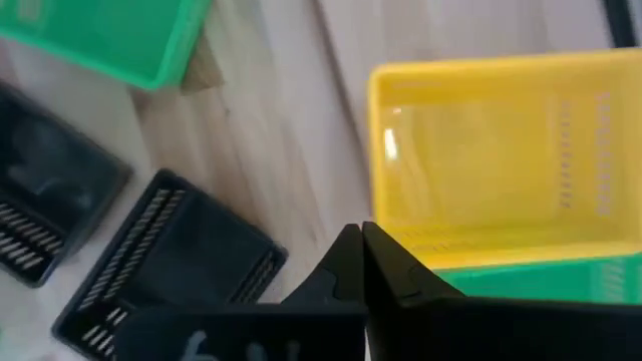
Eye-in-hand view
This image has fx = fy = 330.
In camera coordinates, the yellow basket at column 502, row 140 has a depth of 22.8 cm.
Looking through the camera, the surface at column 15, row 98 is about 27.5 cm away.
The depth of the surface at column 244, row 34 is 27.7 cm.
